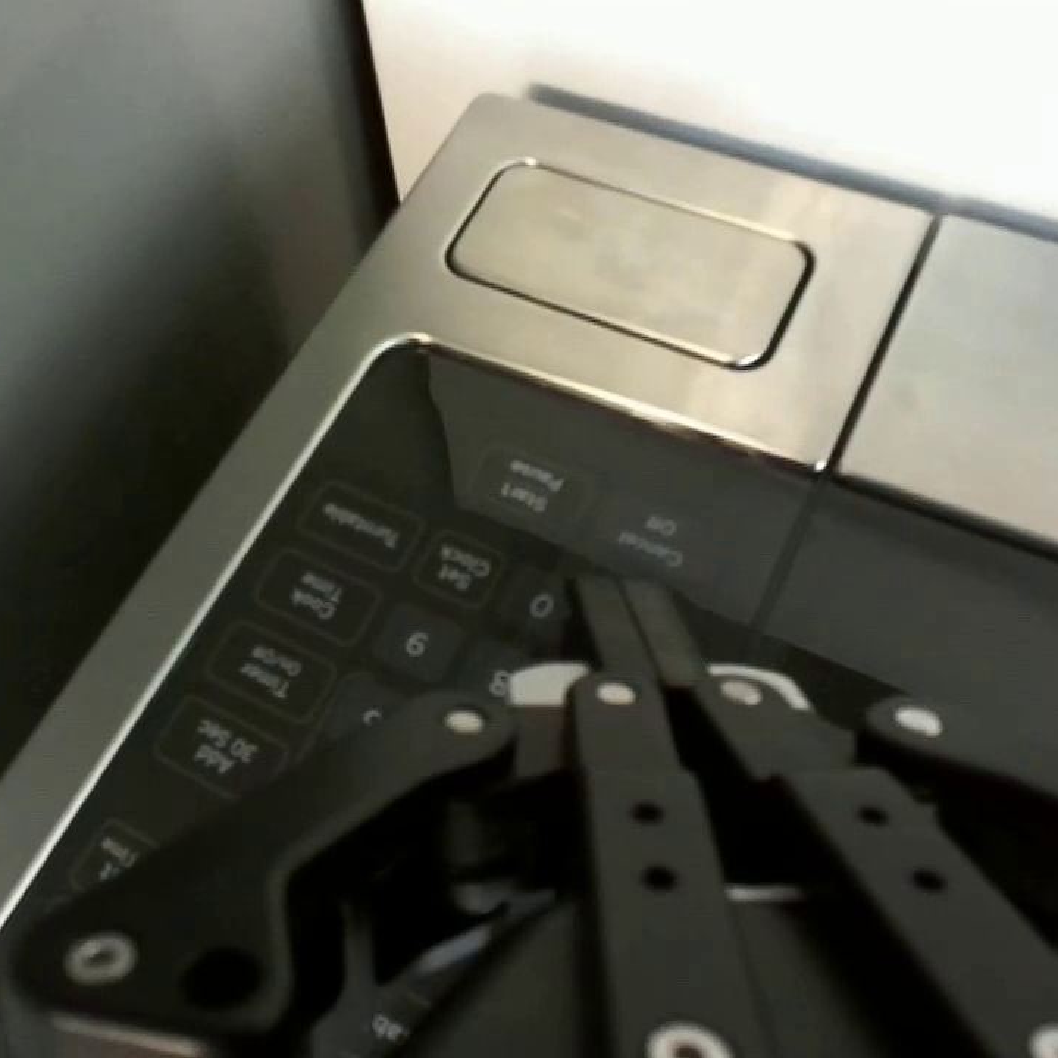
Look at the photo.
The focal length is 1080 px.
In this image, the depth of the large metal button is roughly 20.4 centimetres.
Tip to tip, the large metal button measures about 6.3 centimetres.
